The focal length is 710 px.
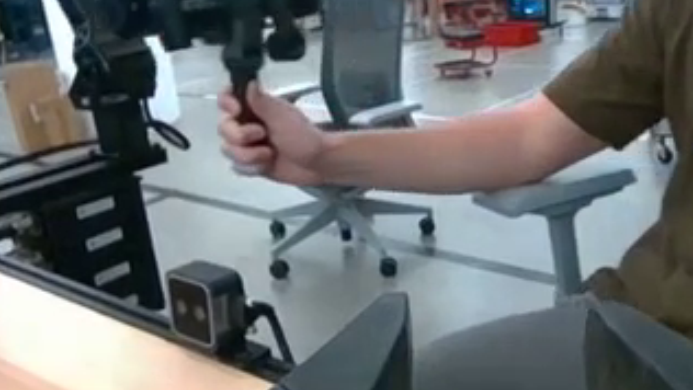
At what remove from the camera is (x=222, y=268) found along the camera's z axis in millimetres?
460

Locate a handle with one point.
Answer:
[242,42]

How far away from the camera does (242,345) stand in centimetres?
46.2

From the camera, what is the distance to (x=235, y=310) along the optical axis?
45.4cm

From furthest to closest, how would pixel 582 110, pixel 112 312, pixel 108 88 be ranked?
1. pixel 108 88
2. pixel 582 110
3. pixel 112 312

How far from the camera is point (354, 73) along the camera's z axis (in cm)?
259.9

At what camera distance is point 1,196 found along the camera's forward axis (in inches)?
31.75

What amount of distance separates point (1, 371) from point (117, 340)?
71 millimetres

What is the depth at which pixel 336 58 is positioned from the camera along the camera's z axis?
2570 mm

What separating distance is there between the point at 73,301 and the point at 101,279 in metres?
0.312

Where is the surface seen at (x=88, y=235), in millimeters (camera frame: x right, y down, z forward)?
(-295, 48, 865)

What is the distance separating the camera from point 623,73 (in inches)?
24.67

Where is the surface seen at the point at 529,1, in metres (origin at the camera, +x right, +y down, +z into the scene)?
(1.159, -1.222, 4.373)

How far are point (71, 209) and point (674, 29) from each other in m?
0.670

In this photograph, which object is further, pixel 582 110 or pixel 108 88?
pixel 108 88

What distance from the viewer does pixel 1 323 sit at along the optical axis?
55.2cm

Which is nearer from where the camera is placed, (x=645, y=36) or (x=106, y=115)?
(x=645, y=36)

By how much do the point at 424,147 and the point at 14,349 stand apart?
368mm
